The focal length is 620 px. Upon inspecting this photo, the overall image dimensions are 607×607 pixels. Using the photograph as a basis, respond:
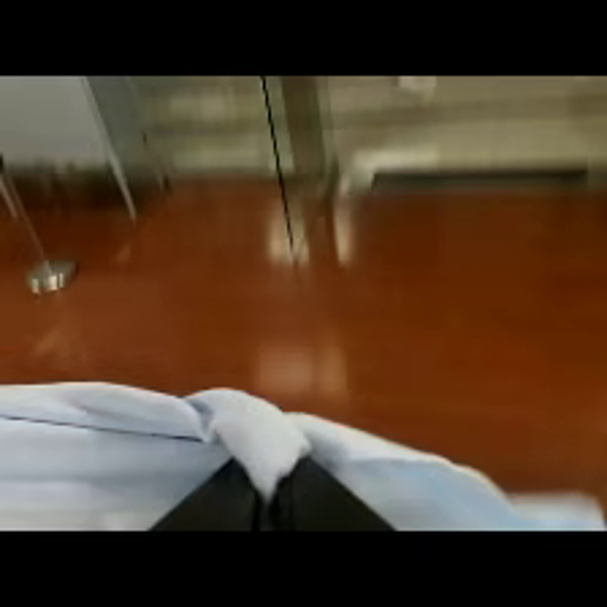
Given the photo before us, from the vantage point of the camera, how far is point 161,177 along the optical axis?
1237mm
